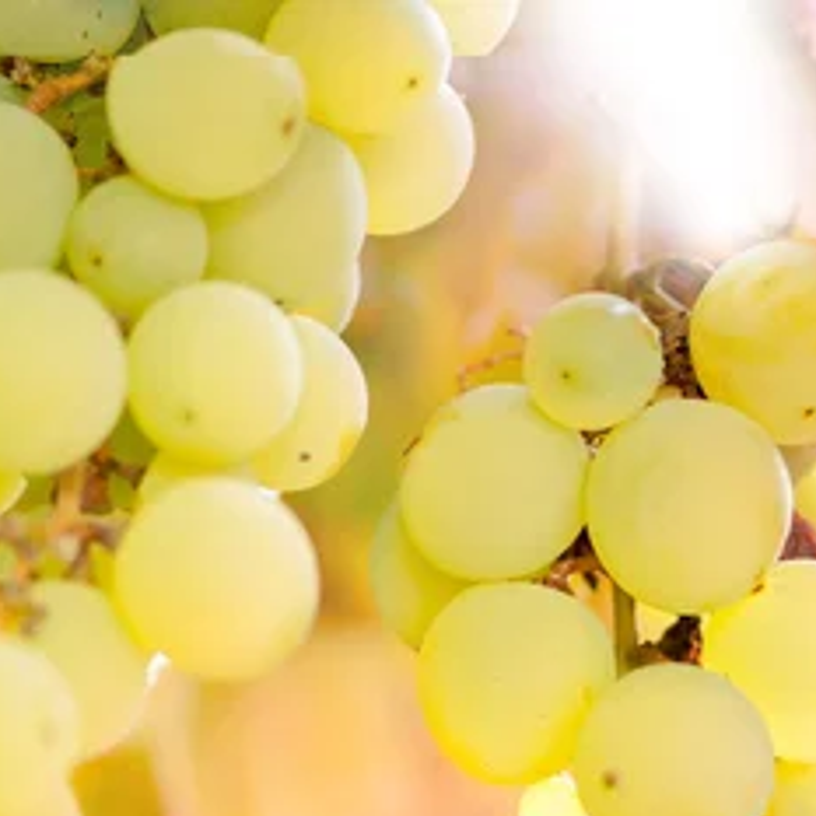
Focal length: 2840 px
camera-to-green grape located at (688, 506) distance:
22.7 centimetres.
depth to the grape bunch located at (639, 740):
22.5 centimetres.
the surface at (793, 400) depth estimate:
23.5 centimetres.
depth reading for the surface at (730, 348):
23.6 centimetres.
